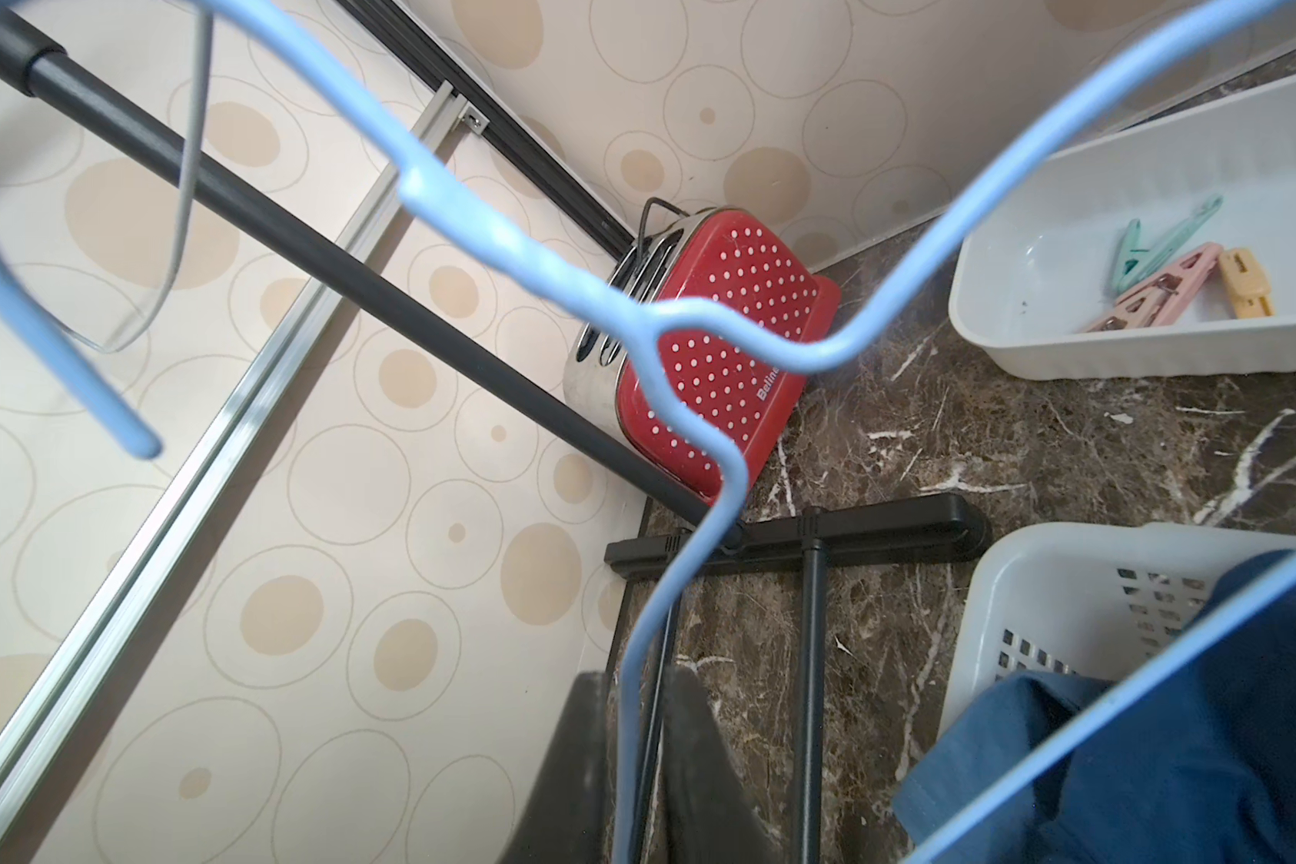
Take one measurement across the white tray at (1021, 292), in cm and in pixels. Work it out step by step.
Actual span ≈ 16.6 cm
Edges: (1161, 120), (1170, 374)
Apparent span = √((1170 − 1161)² + (374 − 120)²) = 254 px
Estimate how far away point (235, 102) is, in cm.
48.3
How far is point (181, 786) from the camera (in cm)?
37.1
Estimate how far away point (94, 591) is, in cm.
36.0
